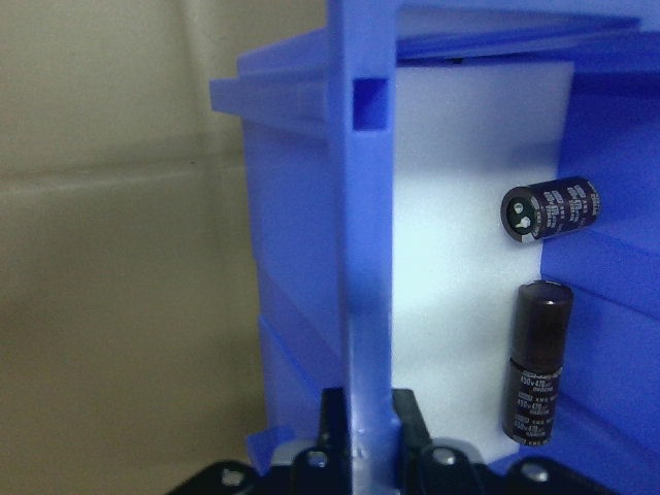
Taking its longest dimension, one of the capacitors measures about 94mm.
The depth at the capacitors is 252mm.
